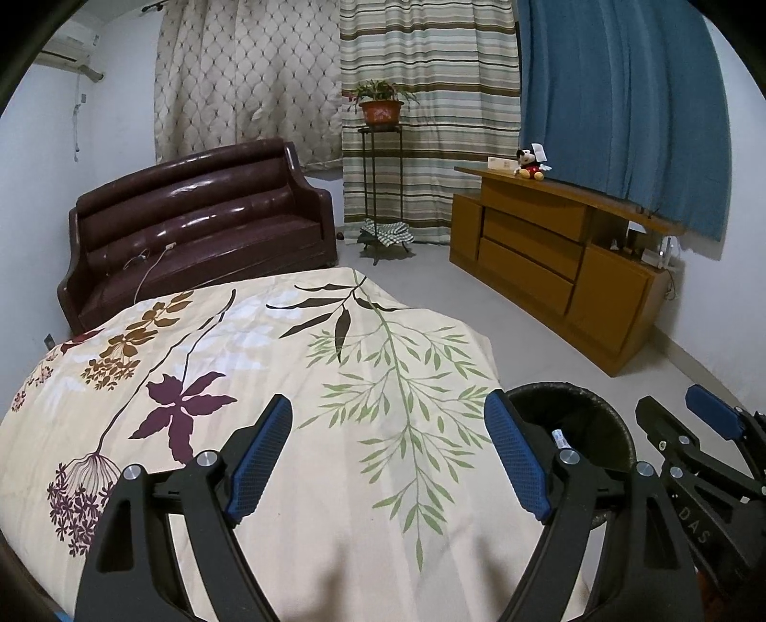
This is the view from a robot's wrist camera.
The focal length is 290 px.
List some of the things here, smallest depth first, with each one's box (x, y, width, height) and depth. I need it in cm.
black trash bin: [506, 382, 130, 145], 35.7 cm
wooden cabinet: [450, 168, 232, 207], 123.6 cm
mickey mouse plush toy: [513, 143, 38, 38], 128.5 cm
tissue box: [487, 156, 30, 16], 139.0 cm
potted plant: [350, 80, 66, 46], 147.0 cm
brown leather sofa: [58, 138, 279, 197], 182.6 cm
checkered cloth: [360, 219, 55, 28], 200.6 cm
black metal plant stand: [358, 124, 46, 142], 204.5 cm

